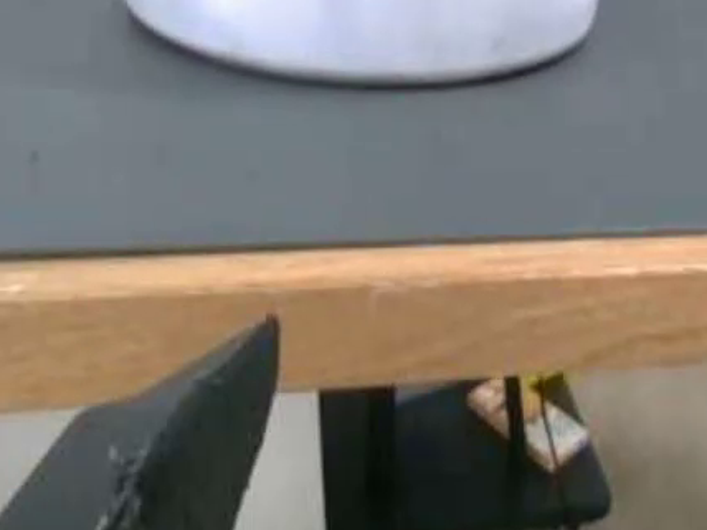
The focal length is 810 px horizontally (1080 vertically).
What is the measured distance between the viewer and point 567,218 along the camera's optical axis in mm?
211

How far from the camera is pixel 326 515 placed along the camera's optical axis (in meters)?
1.09

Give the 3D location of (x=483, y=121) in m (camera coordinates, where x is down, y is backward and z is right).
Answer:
(-0.036, -0.270, 0.044)

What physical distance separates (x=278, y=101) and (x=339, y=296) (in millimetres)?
103

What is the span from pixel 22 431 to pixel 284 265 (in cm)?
88.3

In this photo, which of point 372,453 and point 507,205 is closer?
point 507,205

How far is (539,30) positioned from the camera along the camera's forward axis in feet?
1.00

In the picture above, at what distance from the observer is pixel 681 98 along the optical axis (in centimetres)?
29.1

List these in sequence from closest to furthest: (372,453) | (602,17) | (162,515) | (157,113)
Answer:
(162,515) → (157,113) → (602,17) → (372,453)

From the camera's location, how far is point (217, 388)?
0.364ft

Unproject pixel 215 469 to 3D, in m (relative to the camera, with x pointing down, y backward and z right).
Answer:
(0.021, -0.111, -0.018)

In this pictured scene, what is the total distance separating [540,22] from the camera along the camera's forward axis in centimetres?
30.5

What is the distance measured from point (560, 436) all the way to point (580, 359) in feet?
3.62

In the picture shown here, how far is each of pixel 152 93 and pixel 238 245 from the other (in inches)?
3.78

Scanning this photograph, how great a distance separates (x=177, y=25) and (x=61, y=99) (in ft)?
0.17

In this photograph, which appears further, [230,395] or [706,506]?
[706,506]

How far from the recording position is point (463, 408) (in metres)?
1.36

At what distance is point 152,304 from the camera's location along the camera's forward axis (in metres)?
0.19

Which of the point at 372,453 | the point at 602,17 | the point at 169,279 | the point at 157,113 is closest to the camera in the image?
the point at 169,279

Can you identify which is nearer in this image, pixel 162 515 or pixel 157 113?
pixel 162 515

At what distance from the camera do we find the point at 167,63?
306mm

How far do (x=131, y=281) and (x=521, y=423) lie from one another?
1.14 metres

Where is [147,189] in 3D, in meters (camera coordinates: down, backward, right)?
(-0.014, -0.224, -0.051)
